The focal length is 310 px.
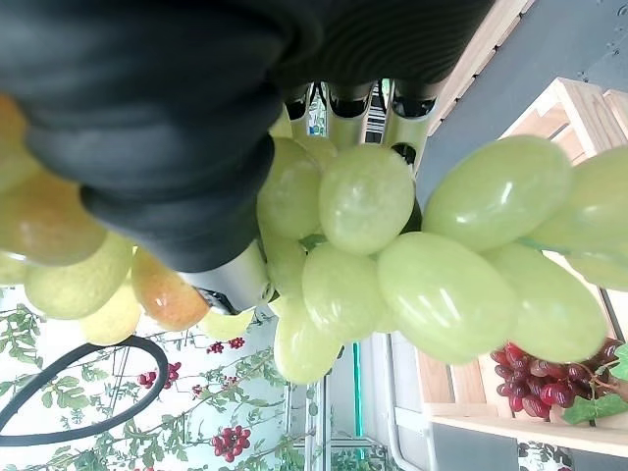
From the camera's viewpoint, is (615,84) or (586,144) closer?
(586,144)

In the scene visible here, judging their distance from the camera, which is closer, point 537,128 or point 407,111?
point 407,111

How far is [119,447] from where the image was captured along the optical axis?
0.664m

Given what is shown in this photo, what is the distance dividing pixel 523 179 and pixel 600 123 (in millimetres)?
287

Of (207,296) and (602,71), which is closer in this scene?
(207,296)

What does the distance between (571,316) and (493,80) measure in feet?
1.983

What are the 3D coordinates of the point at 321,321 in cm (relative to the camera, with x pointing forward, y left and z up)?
(9.1, -0.7, -2.1)

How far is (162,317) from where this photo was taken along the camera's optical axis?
101 mm

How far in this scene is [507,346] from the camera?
367mm

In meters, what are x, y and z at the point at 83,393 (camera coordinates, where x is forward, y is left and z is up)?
(0.655, 0.455, -0.303)

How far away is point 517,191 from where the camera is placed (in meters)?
0.073

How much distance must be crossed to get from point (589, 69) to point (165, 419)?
93.7 cm

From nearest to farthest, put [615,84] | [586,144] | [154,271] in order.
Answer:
[154,271], [586,144], [615,84]

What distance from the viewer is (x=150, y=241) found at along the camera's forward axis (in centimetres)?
6.2

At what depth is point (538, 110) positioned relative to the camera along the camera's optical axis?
0.299 metres

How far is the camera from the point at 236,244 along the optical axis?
71 millimetres

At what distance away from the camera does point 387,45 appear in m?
0.067

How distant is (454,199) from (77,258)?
0.100 m

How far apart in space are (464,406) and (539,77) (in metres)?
0.476

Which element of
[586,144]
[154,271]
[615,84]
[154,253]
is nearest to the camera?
[154,253]

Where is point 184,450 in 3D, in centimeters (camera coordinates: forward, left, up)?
(69.7, 25.6, -44.9)

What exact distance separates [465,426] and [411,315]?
43.9cm

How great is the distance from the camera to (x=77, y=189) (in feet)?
0.240
